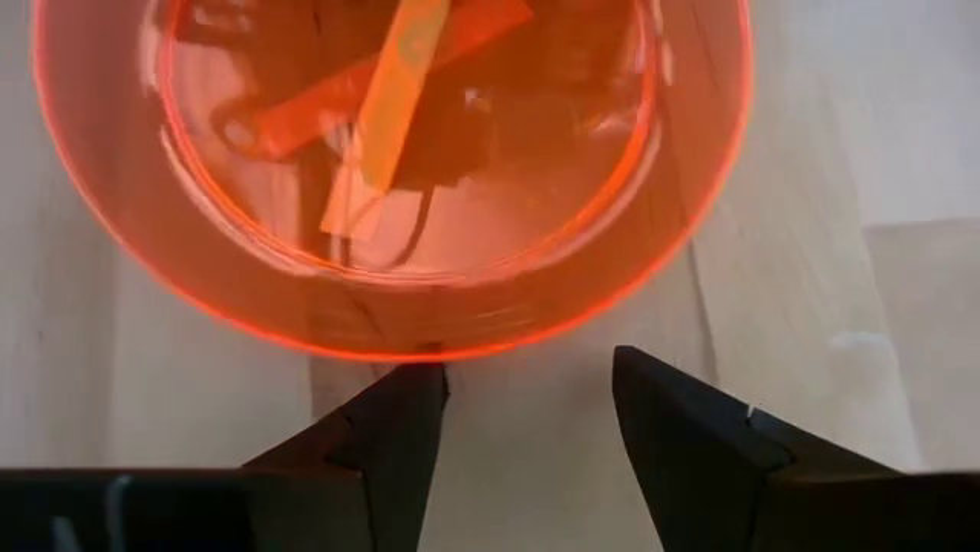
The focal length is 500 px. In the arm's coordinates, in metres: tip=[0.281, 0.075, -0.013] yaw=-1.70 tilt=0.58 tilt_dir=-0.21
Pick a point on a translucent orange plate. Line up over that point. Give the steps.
Translucent orange plate: pixel (403, 175)
Where the gripper would land: (533, 363)
Gap right in the image ≈ -0.030 m
Gap up in the image ≈ 0.043 m
Image right, in the arm's axes = (cos(yaw), sin(yaw)) = (cos(-1.70), sin(-1.70)) = (-0.129, -0.992)
Image up, in the arm's axes = (-sin(yaw), cos(yaw)) = (0.992, -0.129)
Move = gap right × image right + gap up × image up = -0.030 × (-0.129, -0.992) + 0.043 × (0.992, -0.129) = (0.047, 0.024) m
Goal = tip + move = (0.281, 0.075) + (0.047, 0.024) = (0.328, 0.099) m
Length of the move = √(0.047² + 0.024²) = 0.053 m
Already lined up (within 0.02 m)? 0.053 ≥ 0.02, so no
